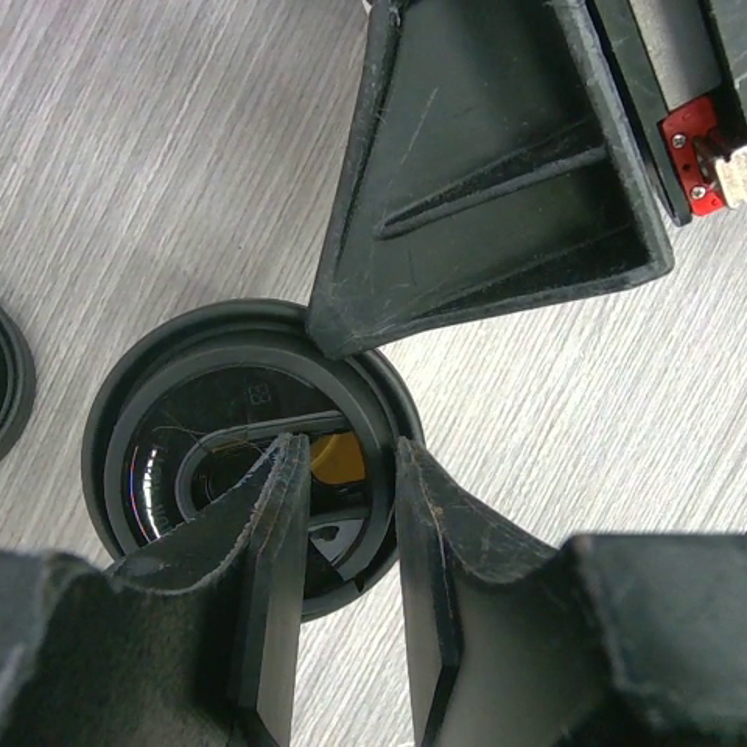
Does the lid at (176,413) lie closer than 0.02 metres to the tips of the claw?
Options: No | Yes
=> No
